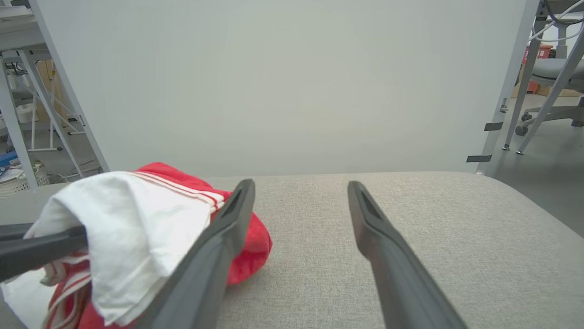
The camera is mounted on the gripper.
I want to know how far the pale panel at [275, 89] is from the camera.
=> It's 60.4 cm away.
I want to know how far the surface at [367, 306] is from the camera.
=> It's 21.4 cm away.
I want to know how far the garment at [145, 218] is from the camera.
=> It's 15.3 cm away.
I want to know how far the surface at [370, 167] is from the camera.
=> It's 68.0 cm away.
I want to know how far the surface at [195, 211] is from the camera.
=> It's 17.4 cm away.
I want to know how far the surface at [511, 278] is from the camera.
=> It's 23.0 cm away.
